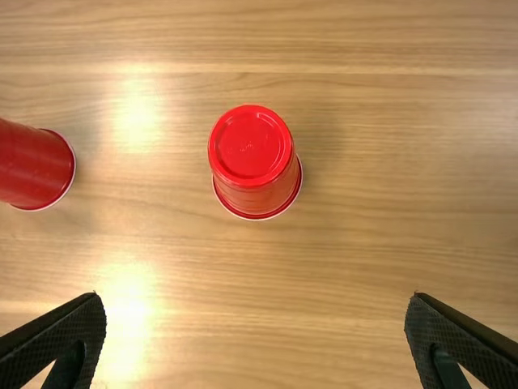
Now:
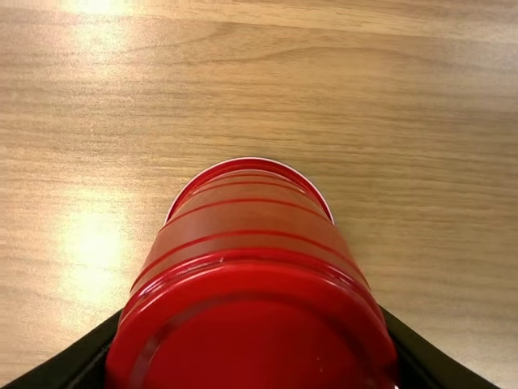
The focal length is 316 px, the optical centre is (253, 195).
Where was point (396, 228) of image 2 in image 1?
[333, 162]
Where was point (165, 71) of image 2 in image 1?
[216, 94]
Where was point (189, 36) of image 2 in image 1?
[227, 79]
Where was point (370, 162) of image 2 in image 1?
[315, 130]
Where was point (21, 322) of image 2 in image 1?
[138, 218]
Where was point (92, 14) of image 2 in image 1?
[184, 72]
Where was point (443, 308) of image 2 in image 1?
[364, 204]
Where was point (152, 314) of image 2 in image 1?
on the gripper
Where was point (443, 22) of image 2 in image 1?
[344, 66]
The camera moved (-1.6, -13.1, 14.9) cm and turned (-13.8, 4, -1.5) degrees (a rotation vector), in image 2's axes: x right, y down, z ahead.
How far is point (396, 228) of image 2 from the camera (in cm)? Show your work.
Same point in image 1: (333, 162)
Lens distortion: small
With the camera's turn undone = (333, 162) rotated by (13.8, -4, 1.5) degrees = (315, 85)
Parallax in y = 85 - 228 = -143 px
Pixels from centre = 85 - 195 = -110 px
Depth = (focal length * move down - pixels from centre * move ahead) / parallax = (316 * (-13.1) - (-110) * 14.9) / (-143) = (-4139.6 - (-1639)) / (-143) = -2500.6 / (-143) = 17.5 cm
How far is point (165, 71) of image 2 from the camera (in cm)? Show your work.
Same point in image 1: (216, 94)
Lens distortion: small
With the camera's turn undone = (216, 94) rotated by (13.8, -4, 1.5) degrees = (192, -2)
Parallax in y = -2 - 71 = -73 px
Pixels from centre = -2 - 195 = -197 px
Depth = (focal length * move down - pixels from centre * move ahead) / parallax = (316 * (-13.1) - (-197) * 14.9) / (-73) = (-4139.6 - (-2935.3)) / (-73) = -1204.3 / (-73) = 16.5 cm
